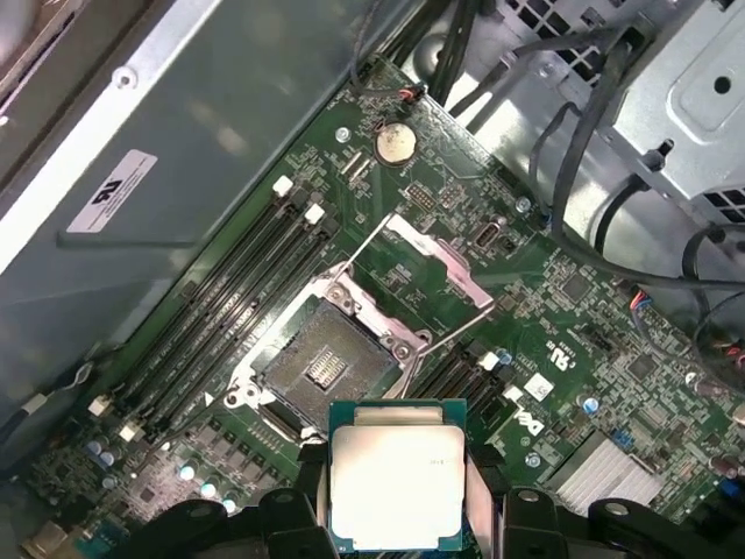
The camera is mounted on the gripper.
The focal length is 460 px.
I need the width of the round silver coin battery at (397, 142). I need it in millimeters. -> It measures about 21 millimeters.
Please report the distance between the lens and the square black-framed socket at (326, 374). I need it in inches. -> I'd estimate 9.9 inches.
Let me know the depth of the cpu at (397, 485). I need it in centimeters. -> Estimated at 14.4 centimeters.
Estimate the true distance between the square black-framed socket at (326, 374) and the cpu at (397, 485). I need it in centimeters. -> That's roughly 11.3 centimeters.
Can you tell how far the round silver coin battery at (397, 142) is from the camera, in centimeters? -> Close to 23.5 centimeters.
